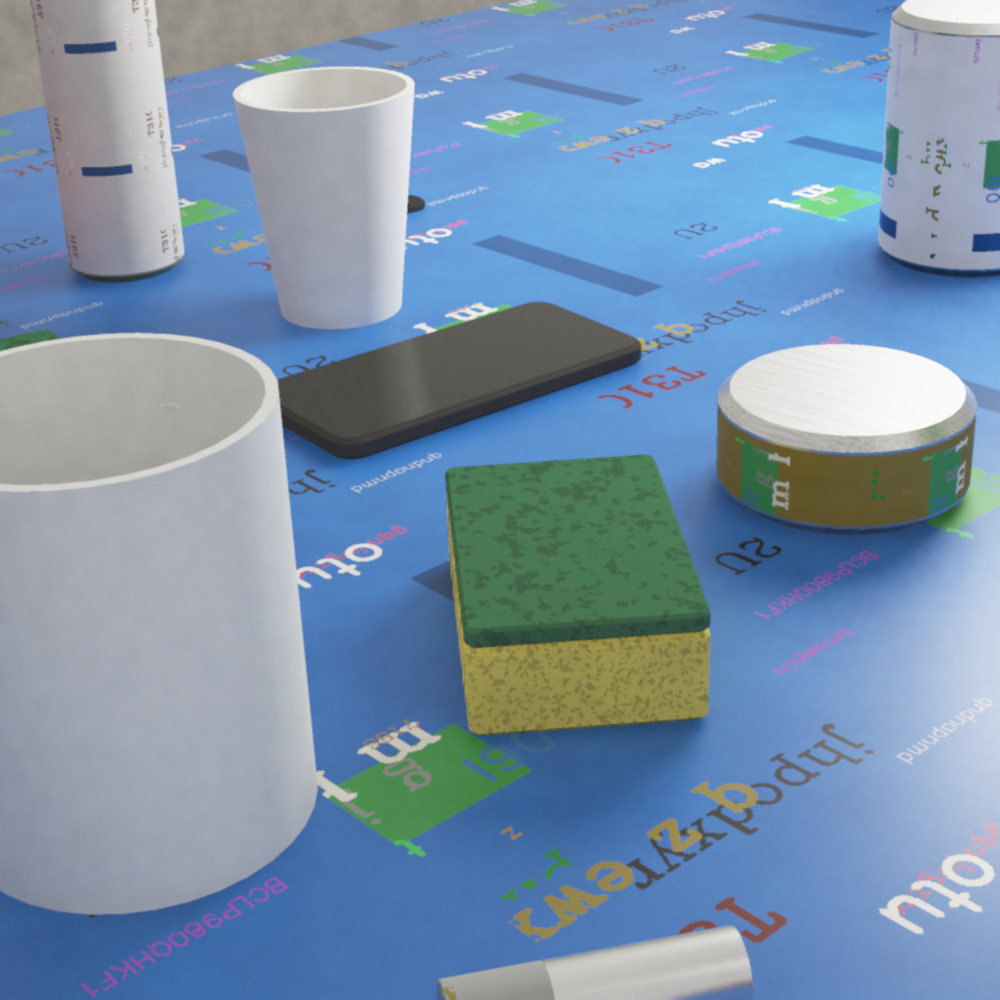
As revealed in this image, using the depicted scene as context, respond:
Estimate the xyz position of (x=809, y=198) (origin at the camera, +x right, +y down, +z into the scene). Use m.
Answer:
(0.154, -0.150, 0.904)

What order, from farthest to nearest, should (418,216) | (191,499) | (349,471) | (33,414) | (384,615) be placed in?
(418,216) > (349,471) > (384,615) > (33,414) > (191,499)

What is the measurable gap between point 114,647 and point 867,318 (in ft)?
1.453

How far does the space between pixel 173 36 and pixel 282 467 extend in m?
3.706

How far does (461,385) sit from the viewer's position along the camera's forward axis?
68.5 cm

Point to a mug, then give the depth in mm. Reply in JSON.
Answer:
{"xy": [146, 624], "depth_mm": 397}

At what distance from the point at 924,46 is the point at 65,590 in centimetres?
50.3

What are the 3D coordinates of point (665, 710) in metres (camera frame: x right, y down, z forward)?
(0.044, 0.057, 0.488)

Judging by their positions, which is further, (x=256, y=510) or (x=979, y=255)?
(x=979, y=255)

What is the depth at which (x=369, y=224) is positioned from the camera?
745 millimetres

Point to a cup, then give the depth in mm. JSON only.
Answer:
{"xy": [331, 188], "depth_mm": 731}

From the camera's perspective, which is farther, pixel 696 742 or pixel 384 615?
pixel 384 615

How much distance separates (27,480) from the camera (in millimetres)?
464

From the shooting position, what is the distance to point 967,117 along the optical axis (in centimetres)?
76.0

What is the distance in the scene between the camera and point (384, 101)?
0.723 metres

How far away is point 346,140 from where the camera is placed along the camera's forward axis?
72.1cm

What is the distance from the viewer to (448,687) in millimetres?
511

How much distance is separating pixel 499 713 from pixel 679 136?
0.599m

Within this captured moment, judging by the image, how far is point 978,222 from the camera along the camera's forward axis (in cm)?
77.9
